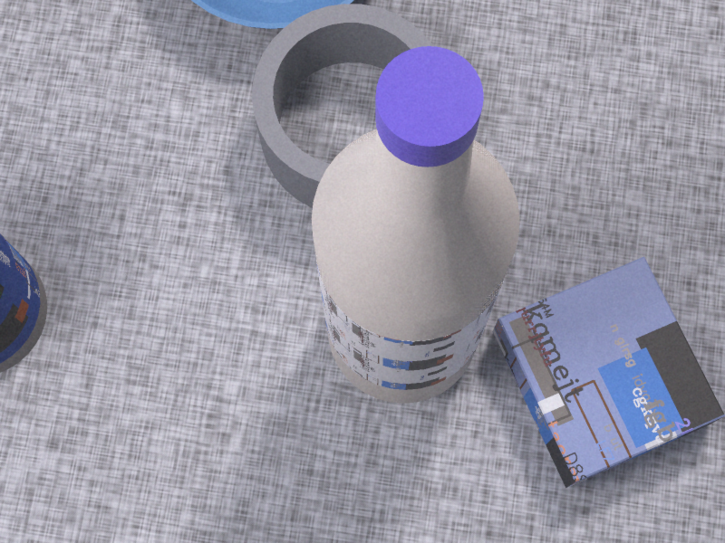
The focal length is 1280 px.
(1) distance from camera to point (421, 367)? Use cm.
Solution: 54.7 centimeters
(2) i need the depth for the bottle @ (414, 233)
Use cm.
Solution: 42.0 centimeters
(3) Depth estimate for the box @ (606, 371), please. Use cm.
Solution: 60.9 centimeters
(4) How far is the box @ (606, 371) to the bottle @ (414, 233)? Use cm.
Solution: 22.2 centimeters
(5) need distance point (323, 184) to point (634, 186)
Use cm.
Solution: 25.4 centimeters
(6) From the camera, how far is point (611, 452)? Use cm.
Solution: 59.9 centimeters
